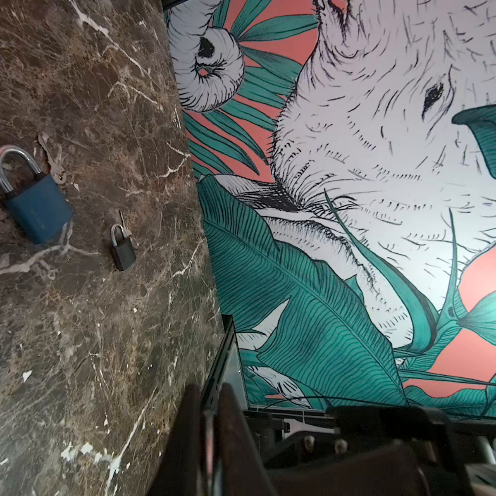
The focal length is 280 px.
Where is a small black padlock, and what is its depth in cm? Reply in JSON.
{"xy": [122, 249], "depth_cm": 32.8}
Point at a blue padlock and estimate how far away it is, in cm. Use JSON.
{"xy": [39, 209], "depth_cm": 22.4}
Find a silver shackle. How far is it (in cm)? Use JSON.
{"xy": [9, 149], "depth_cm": 21.0}
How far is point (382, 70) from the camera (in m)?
0.538
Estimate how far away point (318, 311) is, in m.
0.692
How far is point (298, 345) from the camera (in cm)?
73.2
